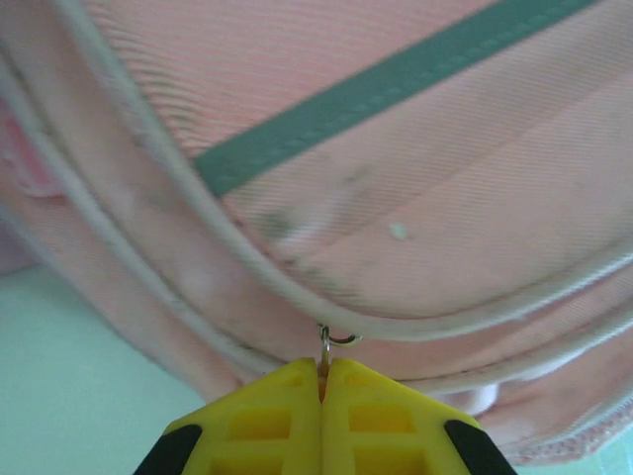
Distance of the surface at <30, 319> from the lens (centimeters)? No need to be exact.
Close to 18 centimeters.
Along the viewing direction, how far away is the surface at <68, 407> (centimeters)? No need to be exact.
18 centimeters.
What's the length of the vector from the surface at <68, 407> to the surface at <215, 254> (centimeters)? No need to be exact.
They're about 14 centimeters apart.
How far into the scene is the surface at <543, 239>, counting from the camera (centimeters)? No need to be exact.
Close to 10 centimeters.
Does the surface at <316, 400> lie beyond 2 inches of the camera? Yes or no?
yes
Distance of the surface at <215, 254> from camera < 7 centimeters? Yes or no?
no
